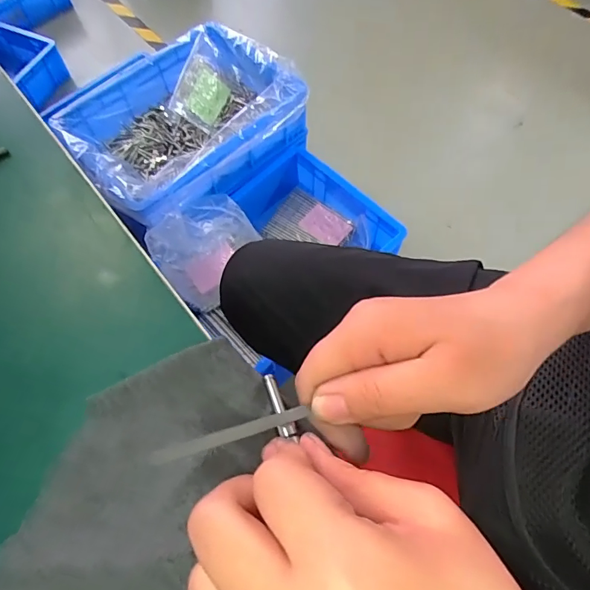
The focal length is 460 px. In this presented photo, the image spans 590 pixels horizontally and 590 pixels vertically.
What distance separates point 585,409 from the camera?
0.27 meters

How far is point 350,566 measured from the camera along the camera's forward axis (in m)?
0.11

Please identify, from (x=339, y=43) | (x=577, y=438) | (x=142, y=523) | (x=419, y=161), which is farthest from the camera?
(x=419, y=161)

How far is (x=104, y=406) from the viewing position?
193mm

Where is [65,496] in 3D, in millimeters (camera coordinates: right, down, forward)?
(-90, 79, 178)

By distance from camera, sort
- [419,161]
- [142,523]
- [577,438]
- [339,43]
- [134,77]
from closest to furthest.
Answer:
[142,523] → [577,438] → [134,77] → [339,43] → [419,161]

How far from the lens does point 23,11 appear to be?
1198 mm

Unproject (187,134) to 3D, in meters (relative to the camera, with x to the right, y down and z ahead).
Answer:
(-0.209, -0.313, 0.888)

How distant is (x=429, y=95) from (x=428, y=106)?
0.108 feet

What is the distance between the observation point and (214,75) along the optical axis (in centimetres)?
88.6

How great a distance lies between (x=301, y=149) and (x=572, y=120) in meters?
1.01

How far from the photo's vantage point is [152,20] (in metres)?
1.48

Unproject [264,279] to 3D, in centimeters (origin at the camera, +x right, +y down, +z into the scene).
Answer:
(-3.1, -1.7, 47.1)

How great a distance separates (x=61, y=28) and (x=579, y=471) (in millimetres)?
1559

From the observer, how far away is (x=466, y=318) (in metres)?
0.19

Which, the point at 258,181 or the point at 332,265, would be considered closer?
the point at 332,265

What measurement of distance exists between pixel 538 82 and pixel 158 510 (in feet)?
5.37

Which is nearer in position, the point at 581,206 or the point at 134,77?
the point at 134,77

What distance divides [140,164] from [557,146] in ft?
4.28

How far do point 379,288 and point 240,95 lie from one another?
64.7 cm

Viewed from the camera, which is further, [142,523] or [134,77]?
[134,77]

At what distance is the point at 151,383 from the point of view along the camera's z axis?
0.19 m

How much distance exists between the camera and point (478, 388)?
174 mm
